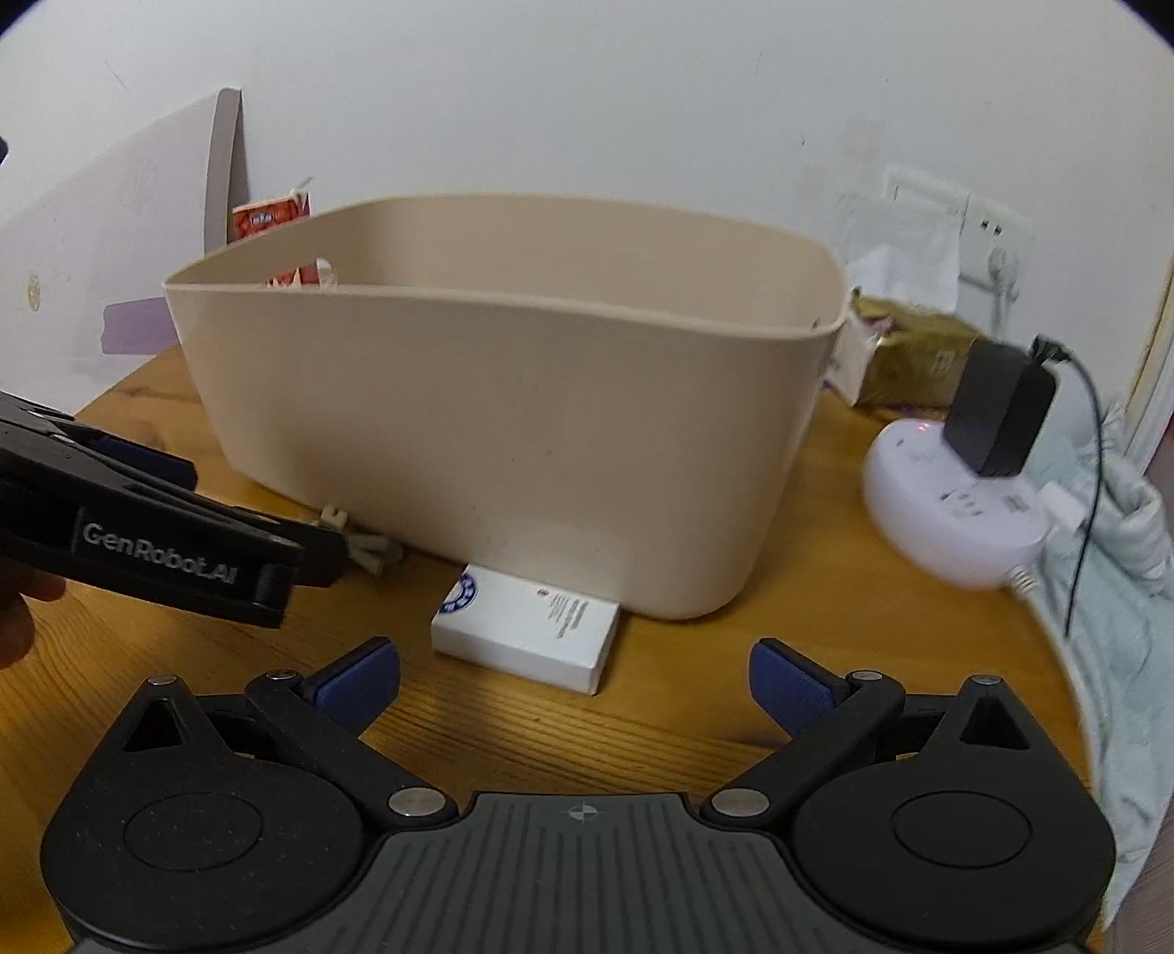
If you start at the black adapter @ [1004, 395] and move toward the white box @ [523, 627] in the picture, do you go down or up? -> Down
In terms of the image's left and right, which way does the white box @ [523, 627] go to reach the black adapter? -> Right
